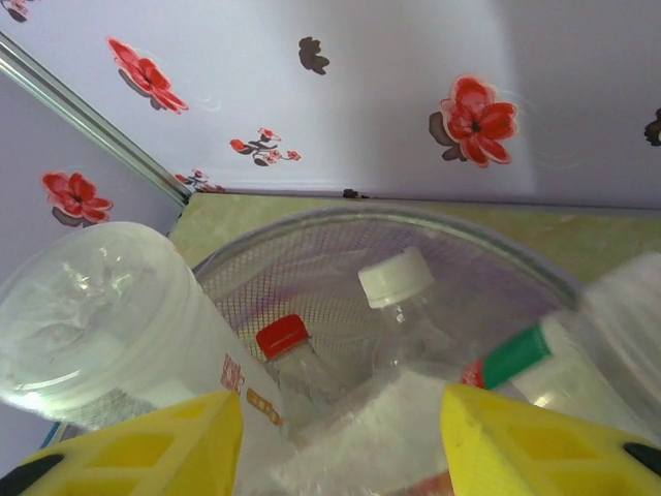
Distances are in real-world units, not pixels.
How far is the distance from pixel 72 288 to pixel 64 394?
0.034m

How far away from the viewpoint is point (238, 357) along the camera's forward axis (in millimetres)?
179

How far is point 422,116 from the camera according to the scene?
412 mm

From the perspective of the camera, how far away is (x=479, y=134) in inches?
15.97

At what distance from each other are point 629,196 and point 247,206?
0.528m

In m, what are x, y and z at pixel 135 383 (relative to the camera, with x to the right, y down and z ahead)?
(-0.062, 0.042, 0.125)

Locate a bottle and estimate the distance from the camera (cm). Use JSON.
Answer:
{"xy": [411, 336], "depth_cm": 19.1}

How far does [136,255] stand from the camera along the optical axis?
13.6 cm

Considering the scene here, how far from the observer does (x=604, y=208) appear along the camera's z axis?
0.417 meters

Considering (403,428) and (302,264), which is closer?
(403,428)

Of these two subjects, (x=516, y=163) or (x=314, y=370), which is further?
(x=516, y=163)

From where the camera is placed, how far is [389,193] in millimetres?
558

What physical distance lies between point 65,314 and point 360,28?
32.7cm

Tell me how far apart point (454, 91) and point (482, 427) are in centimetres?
35.9

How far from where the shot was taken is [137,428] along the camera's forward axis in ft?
0.237

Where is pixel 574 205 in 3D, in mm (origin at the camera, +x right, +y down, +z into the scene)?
(266, -48, 440)

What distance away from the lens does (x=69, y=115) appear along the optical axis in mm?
643

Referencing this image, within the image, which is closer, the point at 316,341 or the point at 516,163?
the point at 316,341
